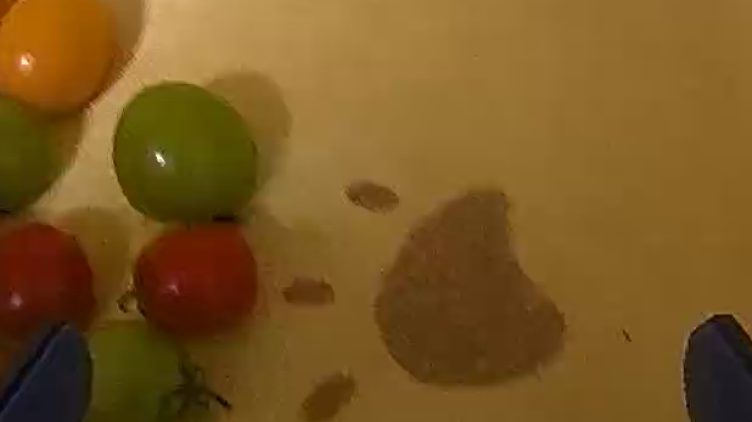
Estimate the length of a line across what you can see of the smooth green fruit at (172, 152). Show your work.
Actual size ~ 3.3 cm
Edges: (113, 152), (256, 152)
Apparent size = 256 - 113 = 143 px
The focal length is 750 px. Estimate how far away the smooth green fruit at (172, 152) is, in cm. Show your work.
Distance = focal length * actual size / apparent size = 750 * 3.3 / 143 = 17.3 cm
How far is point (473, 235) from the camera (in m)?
0.157
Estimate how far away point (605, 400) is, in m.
0.131
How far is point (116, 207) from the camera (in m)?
0.181
